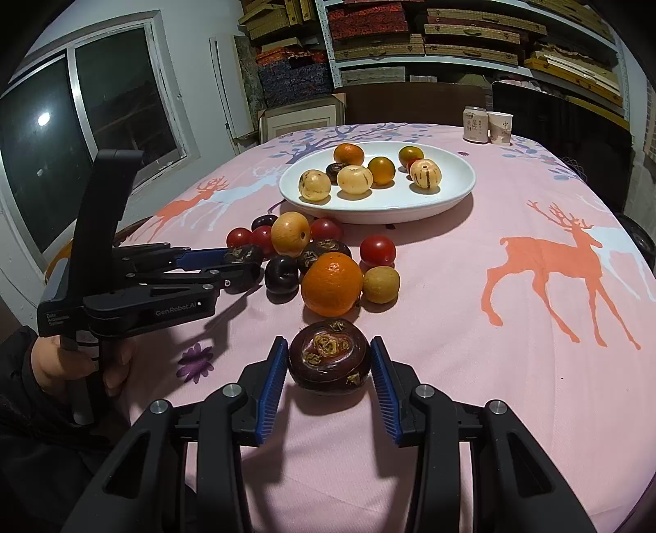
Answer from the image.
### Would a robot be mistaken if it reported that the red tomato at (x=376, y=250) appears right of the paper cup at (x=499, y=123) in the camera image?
yes

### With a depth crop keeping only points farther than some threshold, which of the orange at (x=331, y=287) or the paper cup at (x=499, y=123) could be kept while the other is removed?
the paper cup

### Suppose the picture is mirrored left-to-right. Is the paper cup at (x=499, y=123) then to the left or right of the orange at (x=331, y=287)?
left

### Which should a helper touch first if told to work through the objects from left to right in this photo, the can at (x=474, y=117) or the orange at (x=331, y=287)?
the orange

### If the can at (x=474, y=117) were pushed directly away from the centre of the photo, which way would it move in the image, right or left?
right

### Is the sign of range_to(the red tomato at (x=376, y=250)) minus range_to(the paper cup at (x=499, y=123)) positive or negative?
negative

